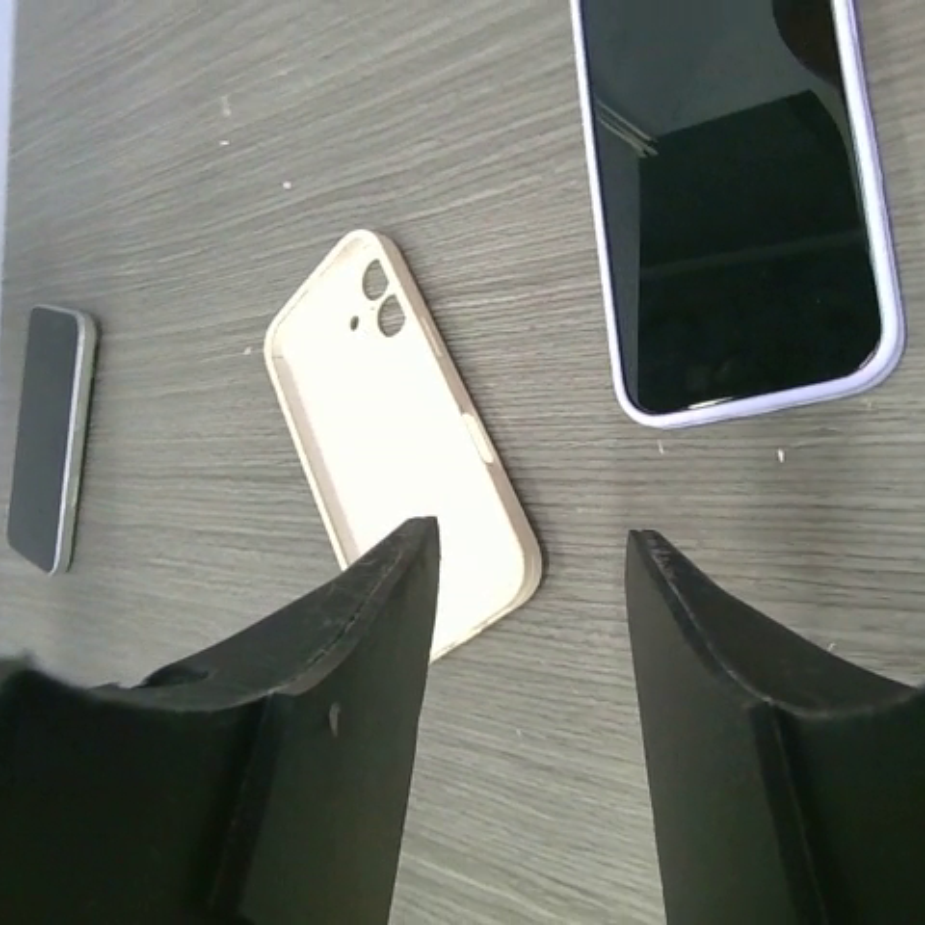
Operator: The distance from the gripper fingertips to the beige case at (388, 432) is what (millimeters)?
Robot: 141
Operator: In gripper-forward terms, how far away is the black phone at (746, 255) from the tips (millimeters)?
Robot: 83
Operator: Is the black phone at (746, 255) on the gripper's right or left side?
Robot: right
